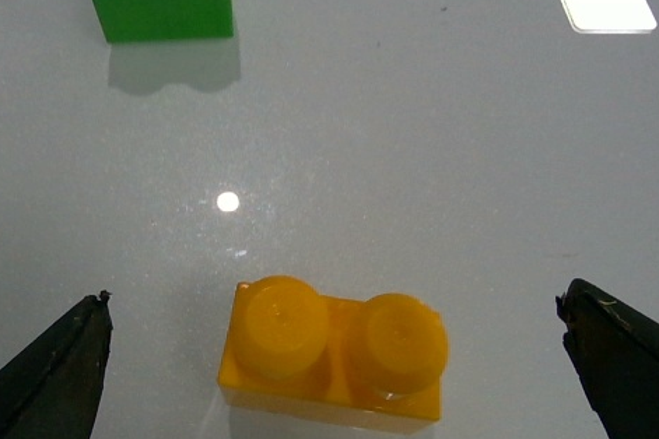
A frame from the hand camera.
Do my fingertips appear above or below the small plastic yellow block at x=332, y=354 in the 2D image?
Above.
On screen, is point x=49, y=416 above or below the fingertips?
Below.
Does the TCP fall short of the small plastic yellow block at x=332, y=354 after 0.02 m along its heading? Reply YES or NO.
YES.
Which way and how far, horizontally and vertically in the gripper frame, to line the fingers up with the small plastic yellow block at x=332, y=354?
Right: 0.008 m and down: 0.054 m.
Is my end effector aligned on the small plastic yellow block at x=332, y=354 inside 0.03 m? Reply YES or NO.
NO.
